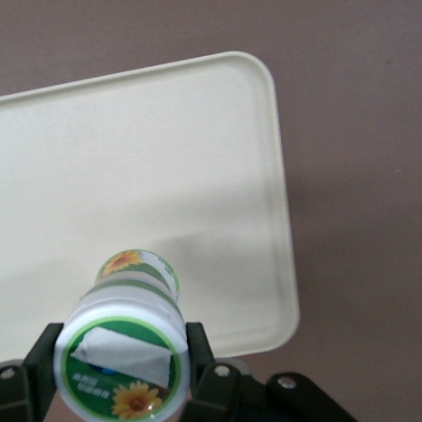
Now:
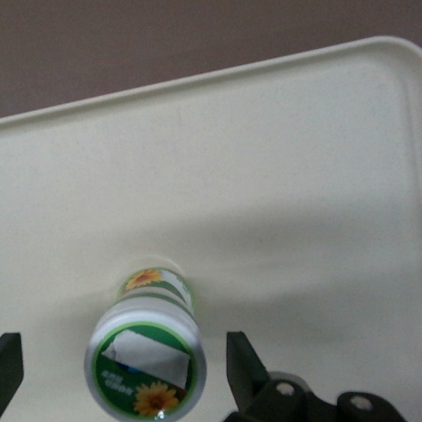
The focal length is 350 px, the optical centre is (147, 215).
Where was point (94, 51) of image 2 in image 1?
[29, 54]
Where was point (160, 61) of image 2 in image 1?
[80, 63]
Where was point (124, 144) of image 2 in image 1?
[54, 125]
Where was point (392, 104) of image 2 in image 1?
[246, 99]
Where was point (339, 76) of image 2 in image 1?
[209, 77]
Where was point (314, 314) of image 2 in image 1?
[195, 249]
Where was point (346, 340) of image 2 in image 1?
[216, 267]
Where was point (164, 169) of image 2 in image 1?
[84, 145]
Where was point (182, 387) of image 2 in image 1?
moved
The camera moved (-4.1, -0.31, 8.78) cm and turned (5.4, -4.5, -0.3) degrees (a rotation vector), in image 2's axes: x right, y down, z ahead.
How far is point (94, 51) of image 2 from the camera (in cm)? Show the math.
Match in image 1: (29, 54)
Lens distortion: small
With the camera's turn undone = (29, 54) rotated by (-5.4, 4.5, 0.3) degrees = (63, 95)
Shift in y = 95 - 51 = 44 px
Pixels from centre = 95 - 215 = -120 px
Depth = (focal length * move down - pixels from centre * move ahead) / shift = (350 * (-0.31) - (-120) * 8.78) / 44 = (-108.5 - (-1053.6)) / 44 = 945.1 / 44 = 21.5 cm
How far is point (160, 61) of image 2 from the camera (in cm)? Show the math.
Match in image 1: (80, 63)
Lens distortion: small
With the camera's turn undone = (80, 63) rotated by (-5.4, 4.5, 0.3) degrees = (111, 102)
Shift in x = 111 - 160 = -49 px
Pixels from centre = 111 - 147 = -36 px
Depth = (focal length * move right - pixels from centre * move ahead) / shift = (350 * (-4.1) - (-36) * 8.78) / (-49) = (-1435 - (-316.08)) / (-49) = -1118.92 / (-49) = 22.8 cm
